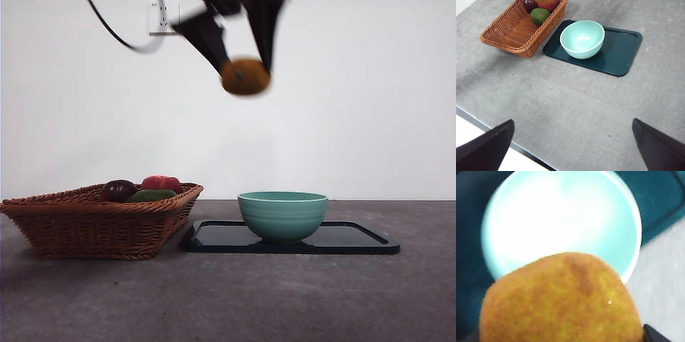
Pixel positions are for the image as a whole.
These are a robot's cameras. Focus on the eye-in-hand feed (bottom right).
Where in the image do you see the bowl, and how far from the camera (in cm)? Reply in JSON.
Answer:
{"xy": [561, 216], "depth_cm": 31.7}

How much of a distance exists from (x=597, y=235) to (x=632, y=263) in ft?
0.158

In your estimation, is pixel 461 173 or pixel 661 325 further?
pixel 661 325

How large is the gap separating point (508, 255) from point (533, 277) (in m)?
0.187

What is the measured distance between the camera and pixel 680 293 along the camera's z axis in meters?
0.342

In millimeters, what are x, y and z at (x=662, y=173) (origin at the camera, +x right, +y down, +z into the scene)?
(86, -79, 335)

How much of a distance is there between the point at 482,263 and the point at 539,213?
0.068 meters

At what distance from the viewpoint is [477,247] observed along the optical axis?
1.037ft

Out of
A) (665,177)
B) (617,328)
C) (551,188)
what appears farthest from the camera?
(665,177)

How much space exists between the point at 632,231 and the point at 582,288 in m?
0.180

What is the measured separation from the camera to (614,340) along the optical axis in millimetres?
106

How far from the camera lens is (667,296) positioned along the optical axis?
34.1cm

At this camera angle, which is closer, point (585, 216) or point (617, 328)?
point (617, 328)

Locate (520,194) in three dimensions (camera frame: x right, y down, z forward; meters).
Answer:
(-0.041, -0.051, 0.289)

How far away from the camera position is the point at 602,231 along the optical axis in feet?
1.015

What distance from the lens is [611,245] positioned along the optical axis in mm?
302

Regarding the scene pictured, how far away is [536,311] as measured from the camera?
10.4cm

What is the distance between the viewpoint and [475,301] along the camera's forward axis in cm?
31.5
